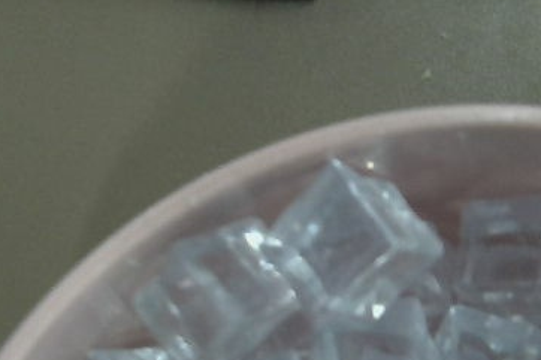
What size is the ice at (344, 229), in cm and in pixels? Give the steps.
Real span ≈ 2.9 cm
Opposite edges: (307, 189), (401, 290)
Apparent span = √((401 - 307)² + (290 - 189)²) = 138 px
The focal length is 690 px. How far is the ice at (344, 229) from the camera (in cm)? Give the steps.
Distance from the camera = focal length × real span / apparent span = 690 × 2.9 / 138 = 14.5 cm
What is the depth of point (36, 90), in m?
0.214
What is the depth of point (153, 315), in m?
0.137
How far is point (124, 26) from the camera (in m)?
0.214
